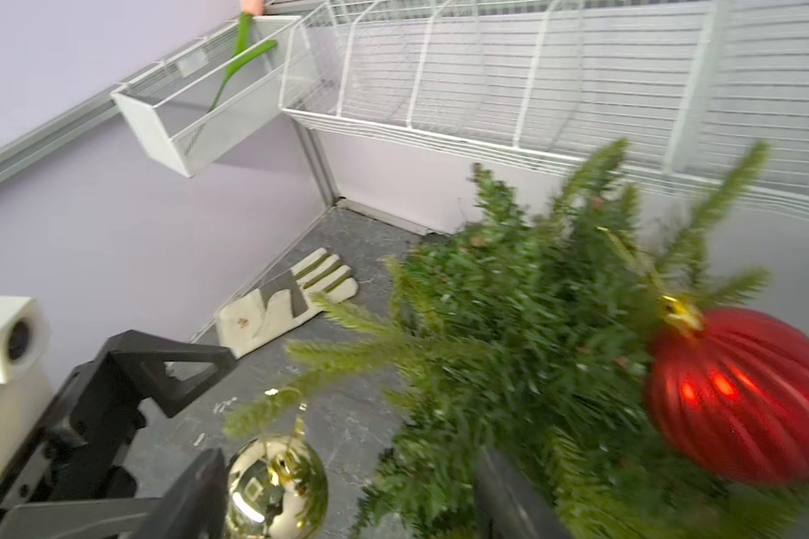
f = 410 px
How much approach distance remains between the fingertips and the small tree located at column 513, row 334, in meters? 0.103 meters
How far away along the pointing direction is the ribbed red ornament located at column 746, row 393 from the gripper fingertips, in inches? 1.5 inches
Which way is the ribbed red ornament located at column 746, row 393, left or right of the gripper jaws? right
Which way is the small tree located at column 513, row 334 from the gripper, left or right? right
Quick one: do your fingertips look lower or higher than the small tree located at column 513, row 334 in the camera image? lower
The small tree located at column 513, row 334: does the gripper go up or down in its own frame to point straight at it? down
